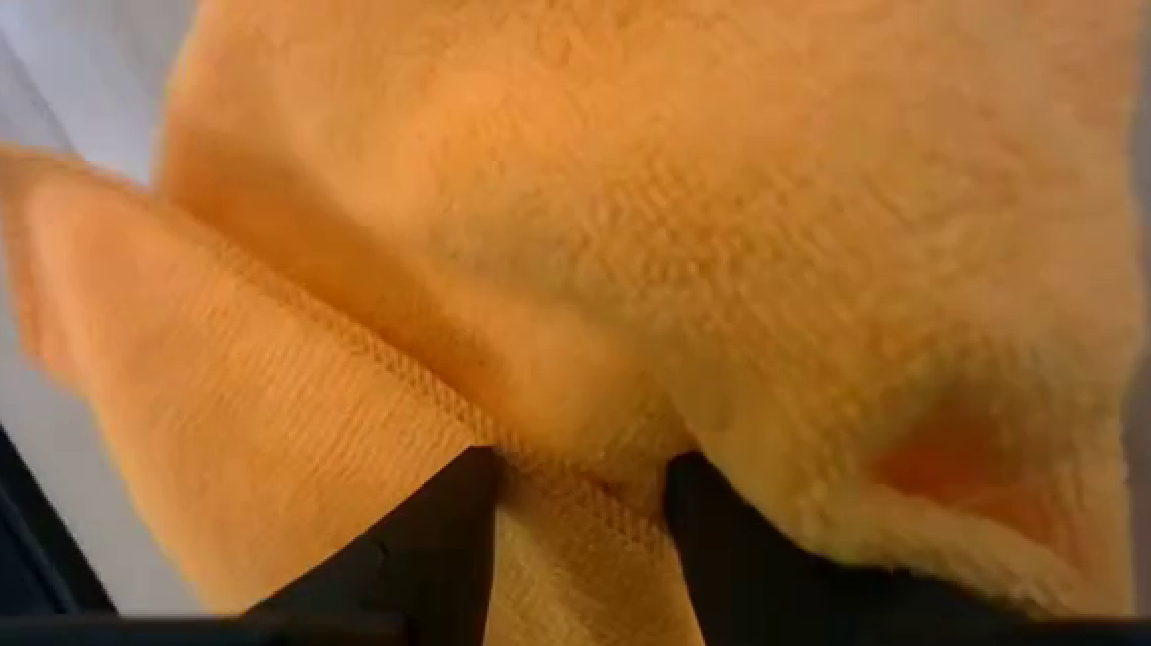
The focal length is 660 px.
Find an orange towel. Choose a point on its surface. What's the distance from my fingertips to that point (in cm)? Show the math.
Where the fingertips would meet: at (600, 477), depth: about 10.9 cm
Orange towel: at (588, 233), depth: about 9.0 cm
Forward = object depth - fingertip depth = 9.0 - 10.9 = -1.9 cm
Right of the fingertips: about -0.3 cm
Down from the fingertips: about -3.7 cm
Distance = sqrt(forward^2 + right^2 + down^2) = sqrt((-1.9)^2 + (-0.3)^2 + (-3.7)^2) = 4.2 cm
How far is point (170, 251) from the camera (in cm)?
13.1
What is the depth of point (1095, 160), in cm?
7.8
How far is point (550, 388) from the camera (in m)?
0.107
